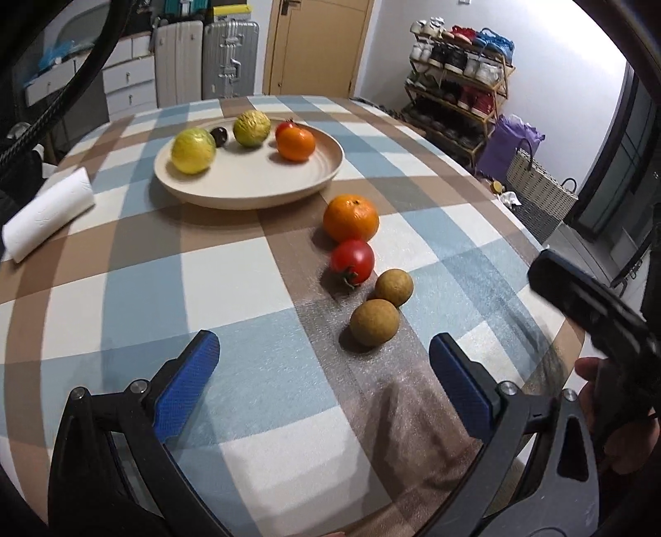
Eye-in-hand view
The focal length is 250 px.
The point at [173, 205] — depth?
8.0 inches
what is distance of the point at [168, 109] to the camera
15.8 inches
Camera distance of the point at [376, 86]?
81.4 inches
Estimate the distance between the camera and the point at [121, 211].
7.4 inches
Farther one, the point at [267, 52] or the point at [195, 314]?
the point at [267, 52]
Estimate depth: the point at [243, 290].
6.2 inches
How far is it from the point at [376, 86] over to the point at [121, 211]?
103.2 inches
